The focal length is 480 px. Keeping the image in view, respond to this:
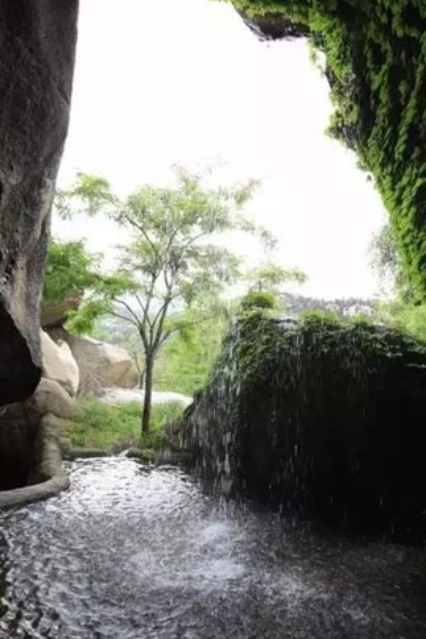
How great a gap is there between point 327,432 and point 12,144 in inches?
242

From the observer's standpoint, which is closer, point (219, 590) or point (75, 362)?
point (219, 590)

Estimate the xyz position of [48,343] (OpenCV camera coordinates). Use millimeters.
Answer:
(-4951, 679, 14902)

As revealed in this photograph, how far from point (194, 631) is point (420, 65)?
6299 millimetres

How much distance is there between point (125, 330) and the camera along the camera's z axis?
22.6 meters

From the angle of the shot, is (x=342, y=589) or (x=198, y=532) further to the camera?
(x=198, y=532)

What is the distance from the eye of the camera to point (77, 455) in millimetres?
11132

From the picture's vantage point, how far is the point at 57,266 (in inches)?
502

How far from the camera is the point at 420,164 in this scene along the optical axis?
614 centimetres

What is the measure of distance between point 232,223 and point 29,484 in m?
7.75

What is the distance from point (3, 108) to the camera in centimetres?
398

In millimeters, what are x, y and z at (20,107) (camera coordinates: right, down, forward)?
(-1682, -1866, 4205)

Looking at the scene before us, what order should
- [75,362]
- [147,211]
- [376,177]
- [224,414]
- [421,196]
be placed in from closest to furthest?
[421,196]
[376,177]
[224,414]
[147,211]
[75,362]

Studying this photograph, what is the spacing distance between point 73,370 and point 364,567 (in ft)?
39.2

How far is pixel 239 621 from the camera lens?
4.53 metres

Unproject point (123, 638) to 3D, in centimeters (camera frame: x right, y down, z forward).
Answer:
(-73, 264, 422)

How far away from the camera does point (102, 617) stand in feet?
15.0

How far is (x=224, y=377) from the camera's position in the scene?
976 centimetres

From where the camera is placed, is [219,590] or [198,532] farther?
[198,532]

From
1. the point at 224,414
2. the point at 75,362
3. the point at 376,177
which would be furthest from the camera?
the point at 75,362

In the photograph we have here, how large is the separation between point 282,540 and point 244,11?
866 cm

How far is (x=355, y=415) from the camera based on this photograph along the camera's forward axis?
774 cm

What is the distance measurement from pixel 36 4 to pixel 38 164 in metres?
1.40
